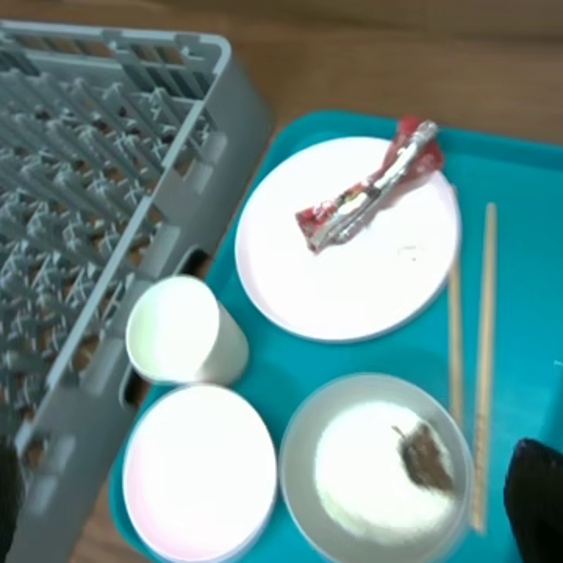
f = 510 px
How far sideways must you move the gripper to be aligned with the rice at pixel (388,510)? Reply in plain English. About 3.4 inches right, I think.
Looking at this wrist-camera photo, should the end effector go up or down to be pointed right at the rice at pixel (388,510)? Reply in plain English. Shift down, then it points at the rice at pixel (388,510).
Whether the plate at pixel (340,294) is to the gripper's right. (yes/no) Yes
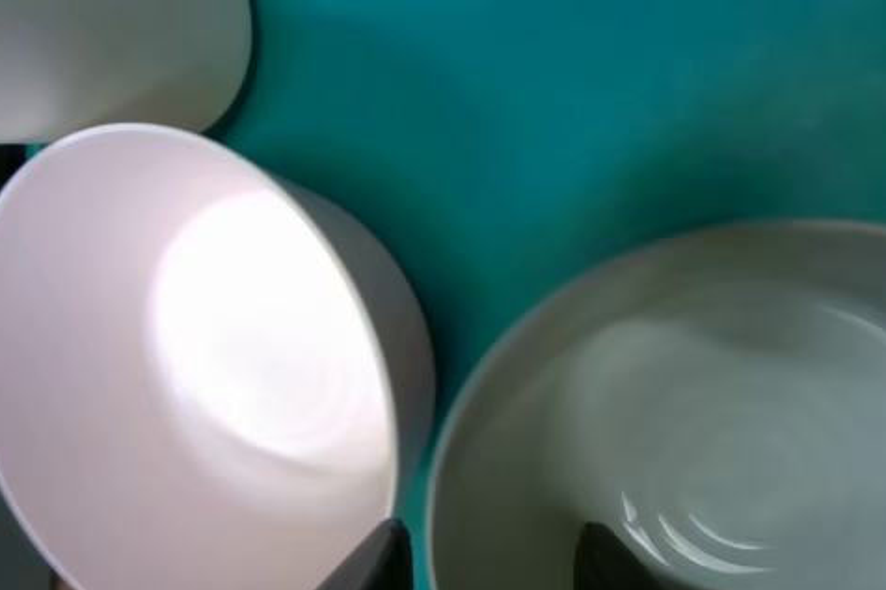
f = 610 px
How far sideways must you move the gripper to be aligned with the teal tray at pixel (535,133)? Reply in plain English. About 0.4 inches right, I think.
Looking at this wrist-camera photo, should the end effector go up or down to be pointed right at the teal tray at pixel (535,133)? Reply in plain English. Shift up, then it points at the teal tray at pixel (535,133).
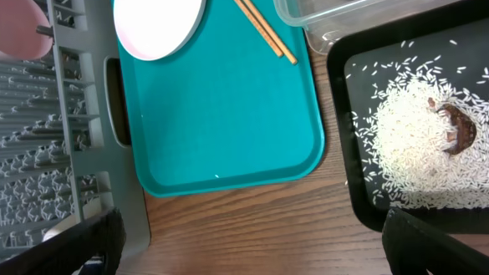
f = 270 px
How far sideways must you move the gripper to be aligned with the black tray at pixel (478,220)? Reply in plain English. About 7.8 inches right, I think.
